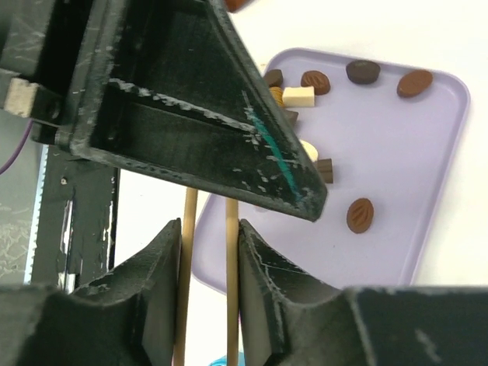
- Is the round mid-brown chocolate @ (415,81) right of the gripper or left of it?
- Right
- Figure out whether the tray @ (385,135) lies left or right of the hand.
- Right
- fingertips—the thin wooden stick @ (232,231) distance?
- 0.022 m
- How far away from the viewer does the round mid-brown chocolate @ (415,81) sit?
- 0.355 m
